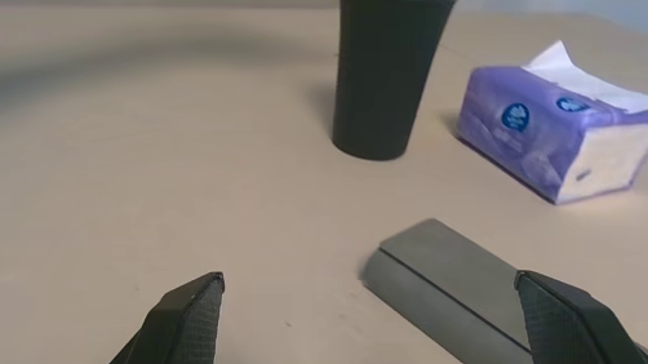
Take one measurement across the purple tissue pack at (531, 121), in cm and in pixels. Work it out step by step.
True size ≈ 14.4 cm
Opposite edges: (465, 96), (642, 165)
Size in the image = √((642 - 465)² + (165 - 96)²) = 190 px
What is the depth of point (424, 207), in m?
0.348
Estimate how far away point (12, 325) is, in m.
0.226
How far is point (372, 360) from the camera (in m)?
0.236
